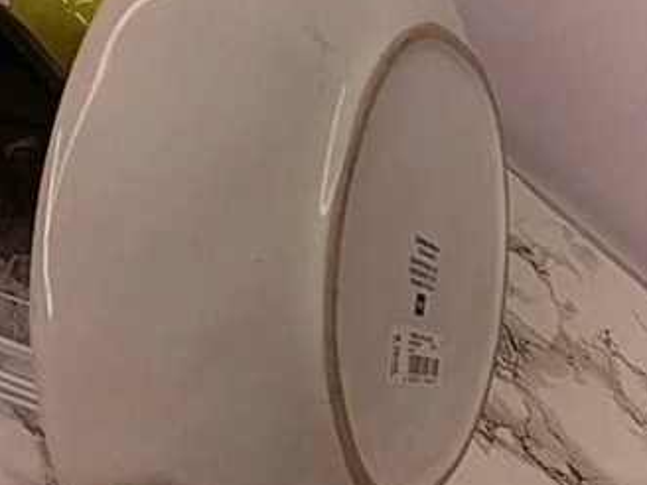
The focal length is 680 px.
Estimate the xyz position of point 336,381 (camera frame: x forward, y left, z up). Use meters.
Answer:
(0.126, -0.002, -0.026)

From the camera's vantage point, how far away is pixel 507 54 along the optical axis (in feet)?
1.714

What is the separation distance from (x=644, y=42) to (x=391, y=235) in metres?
0.392

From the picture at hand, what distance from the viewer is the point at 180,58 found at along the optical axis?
107 millimetres

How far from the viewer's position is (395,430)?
5.83 inches

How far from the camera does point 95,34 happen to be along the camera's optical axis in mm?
98

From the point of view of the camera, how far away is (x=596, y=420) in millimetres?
413

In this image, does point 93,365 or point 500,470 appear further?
point 500,470

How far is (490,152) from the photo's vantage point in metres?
0.201

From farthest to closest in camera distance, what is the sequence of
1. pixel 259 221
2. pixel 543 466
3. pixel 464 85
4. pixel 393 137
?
pixel 543 466
pixel 464 85
pixel 393 137
pixel 259 221

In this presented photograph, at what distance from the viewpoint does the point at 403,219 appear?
0.154 metres

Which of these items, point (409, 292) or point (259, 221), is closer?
point (259, 221)

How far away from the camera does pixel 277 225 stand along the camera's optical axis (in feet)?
0.383

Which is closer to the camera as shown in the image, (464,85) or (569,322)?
(464,85)

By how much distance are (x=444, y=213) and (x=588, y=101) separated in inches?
14.93

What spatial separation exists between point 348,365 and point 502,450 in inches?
11.31

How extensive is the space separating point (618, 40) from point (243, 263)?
43.9 centimetres

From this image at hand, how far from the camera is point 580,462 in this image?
38.9cm

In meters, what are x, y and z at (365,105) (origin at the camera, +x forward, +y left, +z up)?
(0.129, -0.008, 0.026)

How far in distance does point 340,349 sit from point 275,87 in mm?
49

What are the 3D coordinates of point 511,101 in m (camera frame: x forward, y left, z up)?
(0.540, -0.155, 0.117)

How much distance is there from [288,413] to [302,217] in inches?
1.37

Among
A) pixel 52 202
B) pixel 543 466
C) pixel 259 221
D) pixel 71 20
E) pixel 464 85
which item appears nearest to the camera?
pixel 52 202
